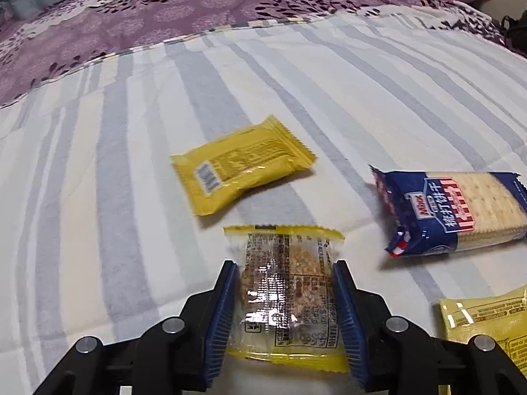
**Question:** To place the yellow snack packet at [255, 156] at the blue-and-cream striped bed cover at [48, 226], would a person move it down or up in the picture?
**Answer:** down

**Question:** To get to the yellow snack packet in this view, which way must the blue-and-cream striped bed cover at [48, 226] slide, left or right?
**Answer:** right

